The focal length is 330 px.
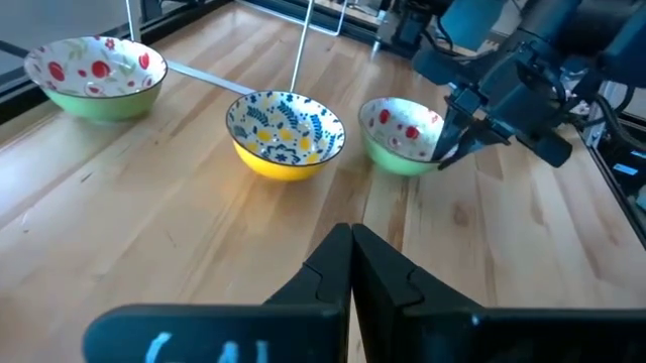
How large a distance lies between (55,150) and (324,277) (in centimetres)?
35.3

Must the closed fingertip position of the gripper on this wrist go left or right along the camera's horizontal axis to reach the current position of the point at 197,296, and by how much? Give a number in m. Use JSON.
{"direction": "left", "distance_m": 0.106}

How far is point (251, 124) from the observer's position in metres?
0.359

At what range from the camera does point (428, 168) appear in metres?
0.373

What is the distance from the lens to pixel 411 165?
0.366m

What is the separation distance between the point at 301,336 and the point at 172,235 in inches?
10.73

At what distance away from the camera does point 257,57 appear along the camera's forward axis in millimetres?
526

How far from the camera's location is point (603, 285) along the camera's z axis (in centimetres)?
35.3

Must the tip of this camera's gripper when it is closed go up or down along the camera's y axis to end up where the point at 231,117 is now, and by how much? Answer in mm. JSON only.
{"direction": "up", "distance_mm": 85}

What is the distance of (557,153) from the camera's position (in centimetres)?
33.1

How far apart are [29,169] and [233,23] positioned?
0.429m

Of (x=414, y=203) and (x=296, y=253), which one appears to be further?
(x=414, y=203)

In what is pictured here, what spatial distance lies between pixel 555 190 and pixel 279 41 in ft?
1.660

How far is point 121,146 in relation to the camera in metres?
0.329

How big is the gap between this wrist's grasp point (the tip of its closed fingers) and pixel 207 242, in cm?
20.4

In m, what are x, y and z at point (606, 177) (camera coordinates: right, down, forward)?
(0.453, -0.011, 0.521)

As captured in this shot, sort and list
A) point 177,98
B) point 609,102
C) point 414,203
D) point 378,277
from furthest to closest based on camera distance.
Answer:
1. point 609,102
2. point 177,98
3. point 414,203
4. point 378,277

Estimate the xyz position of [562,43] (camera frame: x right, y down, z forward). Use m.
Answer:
(0.215, -0.128, 0.293)

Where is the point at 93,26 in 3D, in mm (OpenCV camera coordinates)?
(-1505, -1026, 2100)

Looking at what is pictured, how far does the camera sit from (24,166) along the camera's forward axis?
0.938 feet

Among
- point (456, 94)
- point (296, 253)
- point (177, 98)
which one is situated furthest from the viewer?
point (177, 98)

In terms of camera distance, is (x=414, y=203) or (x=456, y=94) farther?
(x=414, y=203)

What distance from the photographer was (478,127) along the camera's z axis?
351mm

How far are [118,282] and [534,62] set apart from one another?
401 millimetres

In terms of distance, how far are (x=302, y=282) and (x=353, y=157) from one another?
34.6 cm

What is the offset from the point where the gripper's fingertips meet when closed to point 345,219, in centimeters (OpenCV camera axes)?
(1.1, 1.6, 22.4)
